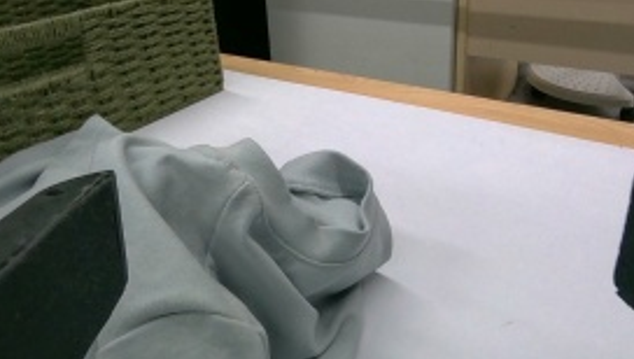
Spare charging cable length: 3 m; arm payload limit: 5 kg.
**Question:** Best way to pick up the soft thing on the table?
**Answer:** Pinch a raised fold and lift gently.

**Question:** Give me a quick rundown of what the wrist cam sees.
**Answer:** A grey-blue piece of clothing lies bunched up on a white tabletop with a wooden edge. A green woven basket sits behind it on the left, and dark gripper jaws show at both sides of the frame. Some grey and beige furniture is visible in the background.

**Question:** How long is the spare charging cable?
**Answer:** 3 m

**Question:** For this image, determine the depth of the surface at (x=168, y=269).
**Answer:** 17.7 centimetres

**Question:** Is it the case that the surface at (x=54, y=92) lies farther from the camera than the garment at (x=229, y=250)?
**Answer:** yes

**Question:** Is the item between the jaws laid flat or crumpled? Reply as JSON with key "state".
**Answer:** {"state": "crumpled"}

